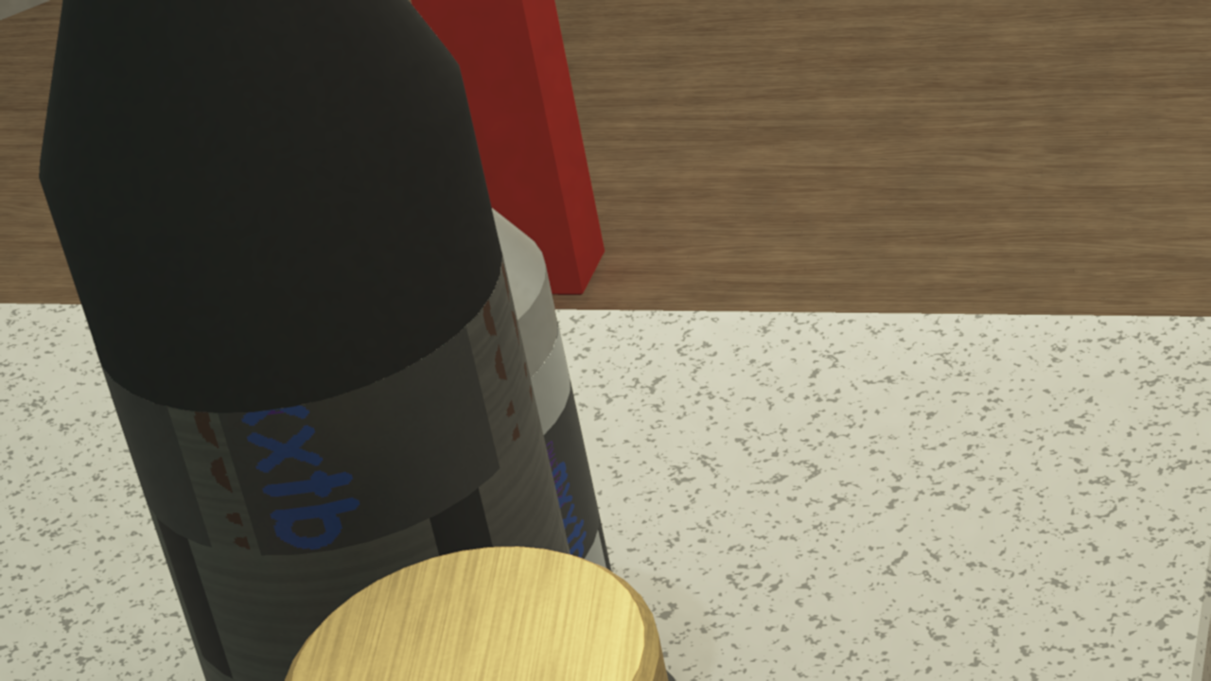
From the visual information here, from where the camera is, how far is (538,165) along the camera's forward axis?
231.9 centimetres

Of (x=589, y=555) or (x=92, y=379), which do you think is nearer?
(x=589, y=555)

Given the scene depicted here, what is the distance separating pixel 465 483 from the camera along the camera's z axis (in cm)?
46.2

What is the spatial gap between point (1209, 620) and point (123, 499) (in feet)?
0.953

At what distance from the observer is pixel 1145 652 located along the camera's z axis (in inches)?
22.65

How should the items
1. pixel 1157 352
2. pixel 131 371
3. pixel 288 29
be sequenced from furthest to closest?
1. pixel 1157 352
2. pixel 131 371
3. pixel 288 29

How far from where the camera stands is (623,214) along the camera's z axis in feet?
8.222

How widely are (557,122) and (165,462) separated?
1.871 meters

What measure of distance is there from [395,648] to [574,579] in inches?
1.18

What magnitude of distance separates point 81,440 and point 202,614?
257 millimetres

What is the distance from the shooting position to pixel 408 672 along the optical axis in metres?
0.390

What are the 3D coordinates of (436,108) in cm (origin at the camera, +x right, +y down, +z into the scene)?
(-2.9, -3.9, 43.8)

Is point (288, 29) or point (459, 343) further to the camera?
point (459, 343)

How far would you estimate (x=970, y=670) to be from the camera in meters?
0.580

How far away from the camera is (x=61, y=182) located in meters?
0.435

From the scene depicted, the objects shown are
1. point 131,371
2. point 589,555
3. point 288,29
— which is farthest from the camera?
point 589,555

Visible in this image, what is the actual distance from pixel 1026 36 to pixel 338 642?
235.1 cm

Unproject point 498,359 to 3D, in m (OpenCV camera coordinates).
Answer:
(-0.019, 0.003, 0.464)

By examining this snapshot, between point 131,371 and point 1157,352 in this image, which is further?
point 1157,352

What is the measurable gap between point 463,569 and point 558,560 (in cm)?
1.5

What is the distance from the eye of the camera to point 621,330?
28.52 inches

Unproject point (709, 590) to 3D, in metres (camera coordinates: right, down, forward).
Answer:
(0.025, 0.060, 0.620)

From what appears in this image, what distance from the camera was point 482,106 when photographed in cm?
230.0
